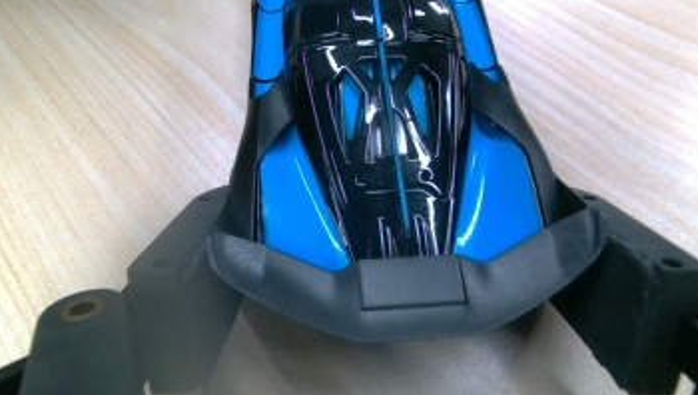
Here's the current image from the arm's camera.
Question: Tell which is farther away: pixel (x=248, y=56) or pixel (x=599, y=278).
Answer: pixel (x=248, y=56)

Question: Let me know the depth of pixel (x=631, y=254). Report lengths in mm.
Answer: 66 millimeters

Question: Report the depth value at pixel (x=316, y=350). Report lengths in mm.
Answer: 97 millimeters

